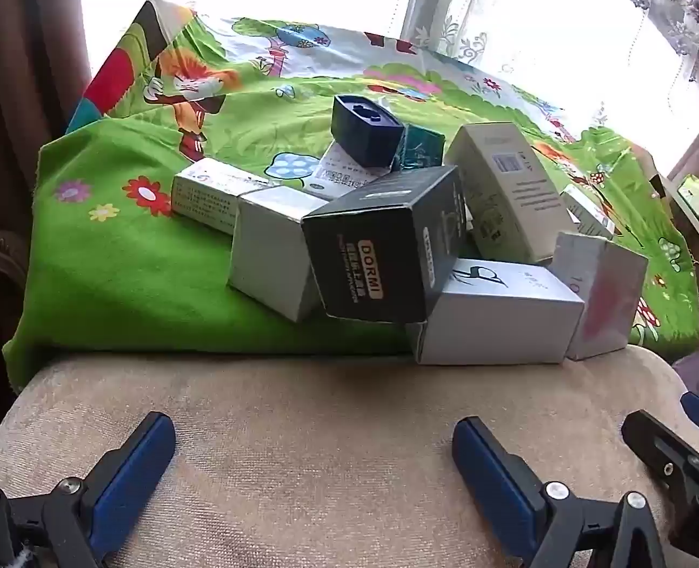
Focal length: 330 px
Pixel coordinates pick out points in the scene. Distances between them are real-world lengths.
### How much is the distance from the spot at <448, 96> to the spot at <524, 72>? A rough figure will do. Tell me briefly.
approx 29cm

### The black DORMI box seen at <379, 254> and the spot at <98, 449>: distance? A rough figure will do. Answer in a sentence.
I get 11cm.

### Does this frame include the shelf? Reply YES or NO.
NO

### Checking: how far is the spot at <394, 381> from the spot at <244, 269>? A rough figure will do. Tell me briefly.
roughly 8cm

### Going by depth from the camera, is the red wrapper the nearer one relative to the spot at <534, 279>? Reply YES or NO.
I can't answer that: there isn't a red wrapper in the photo.

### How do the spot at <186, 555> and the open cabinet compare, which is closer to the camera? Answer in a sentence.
I don't see any open cabinet in this image.

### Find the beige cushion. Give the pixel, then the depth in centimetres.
<320, 406>, 11cm

